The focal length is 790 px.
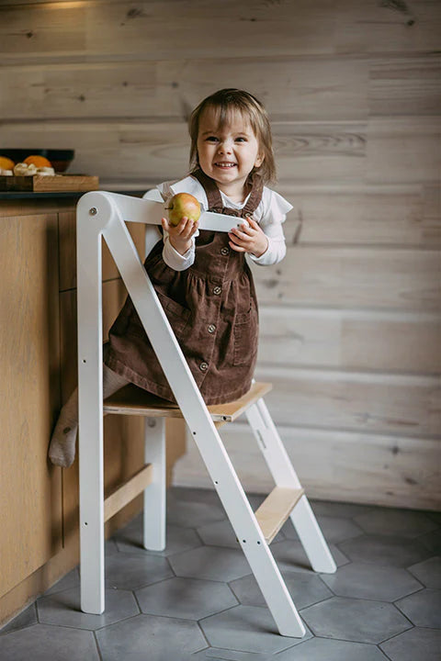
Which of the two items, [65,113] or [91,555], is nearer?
[91,555]

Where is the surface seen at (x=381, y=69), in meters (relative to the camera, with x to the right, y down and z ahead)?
(0.49, -0.79, 2.40)

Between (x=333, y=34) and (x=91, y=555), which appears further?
(x=333, y=34)

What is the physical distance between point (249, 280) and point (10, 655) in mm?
980

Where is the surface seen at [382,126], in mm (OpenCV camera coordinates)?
(497, -626, 2420)

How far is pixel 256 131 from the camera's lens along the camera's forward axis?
5.78ft

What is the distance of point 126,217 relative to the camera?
172 centimetres

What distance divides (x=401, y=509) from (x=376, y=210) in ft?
3.18

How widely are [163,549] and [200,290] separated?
0.84 m

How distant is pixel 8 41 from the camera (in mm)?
2619

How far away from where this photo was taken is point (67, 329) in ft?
6.29

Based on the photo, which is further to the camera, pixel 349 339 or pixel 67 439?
pixel 349 339

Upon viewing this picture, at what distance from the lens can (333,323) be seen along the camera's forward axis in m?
2.54

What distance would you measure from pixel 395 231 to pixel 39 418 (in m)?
1.26

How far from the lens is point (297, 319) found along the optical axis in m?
2.57

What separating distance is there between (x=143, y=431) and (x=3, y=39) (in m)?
1.38

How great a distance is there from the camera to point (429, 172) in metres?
2.41

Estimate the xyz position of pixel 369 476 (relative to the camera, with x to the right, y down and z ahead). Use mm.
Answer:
(491, 482, 2598)

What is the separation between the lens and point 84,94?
261 centimetres

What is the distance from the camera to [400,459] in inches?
101

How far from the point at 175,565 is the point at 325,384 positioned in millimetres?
791
